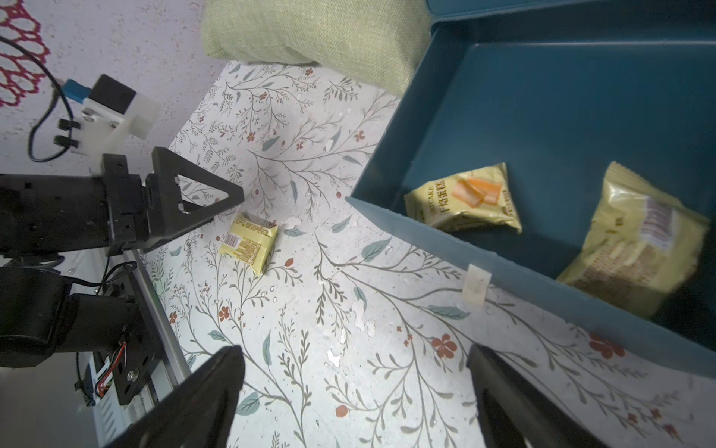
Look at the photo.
The open drawer near (x=483, y=252) on the left side of the tool?
No
Please estimate how far the open drawer near (x=483, y=252) lies ahead of the gripper tips along its pointing axis. (Unit: mm) Leave out the unit.
42
How much up or down, in end-effector terms, separates the jaws' aim from the open drawer near (x=483, y=252)? (Unit: mm) Leave out the unit. Positive means up.
19
